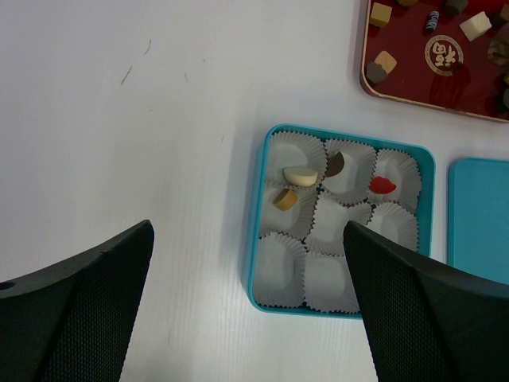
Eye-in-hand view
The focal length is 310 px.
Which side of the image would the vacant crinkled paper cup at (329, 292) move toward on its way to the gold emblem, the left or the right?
Right
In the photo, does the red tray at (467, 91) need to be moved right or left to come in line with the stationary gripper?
Left
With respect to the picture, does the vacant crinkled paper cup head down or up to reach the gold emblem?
Up
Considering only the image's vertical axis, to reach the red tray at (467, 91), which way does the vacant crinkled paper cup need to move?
Up
